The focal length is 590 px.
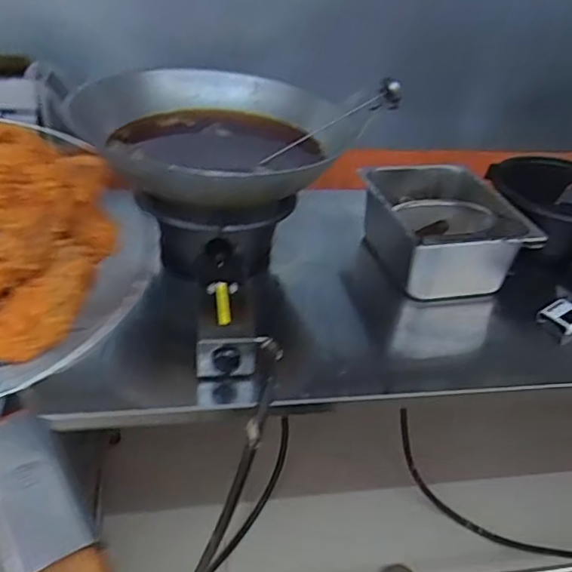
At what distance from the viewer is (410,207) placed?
126.7 cm

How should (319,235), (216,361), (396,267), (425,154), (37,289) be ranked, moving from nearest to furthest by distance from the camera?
(37,289), (216,361), (396,267), (319,235), (425,154)

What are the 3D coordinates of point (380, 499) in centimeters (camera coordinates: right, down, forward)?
(26.5, 59.6, 165.2)

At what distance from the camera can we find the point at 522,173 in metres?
1.266

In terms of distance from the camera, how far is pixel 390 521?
1.597m

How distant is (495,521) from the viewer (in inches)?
71.68

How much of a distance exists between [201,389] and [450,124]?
35.20 inches

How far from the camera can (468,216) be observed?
1.196m

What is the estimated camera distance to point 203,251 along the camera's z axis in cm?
105.5

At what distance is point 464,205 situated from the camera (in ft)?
4.033

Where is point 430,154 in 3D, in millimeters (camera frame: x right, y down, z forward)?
(379, -345, 1550)

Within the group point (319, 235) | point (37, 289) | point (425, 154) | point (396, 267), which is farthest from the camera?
point (425, 154)

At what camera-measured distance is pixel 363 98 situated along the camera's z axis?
3.606ft

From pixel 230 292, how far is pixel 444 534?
3.375ft

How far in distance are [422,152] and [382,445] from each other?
1.007 metres

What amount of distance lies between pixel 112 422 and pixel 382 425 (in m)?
1.280

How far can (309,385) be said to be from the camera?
1.234 m

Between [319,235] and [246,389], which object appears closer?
[246,389]

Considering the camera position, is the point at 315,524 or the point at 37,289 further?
the point at 315,524

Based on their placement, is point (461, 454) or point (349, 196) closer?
point (349, 196)

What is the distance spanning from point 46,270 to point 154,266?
944 mm

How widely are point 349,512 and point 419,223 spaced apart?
842mm

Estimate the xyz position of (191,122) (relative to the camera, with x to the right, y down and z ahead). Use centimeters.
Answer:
(-18.8, -32.4, 117.3)
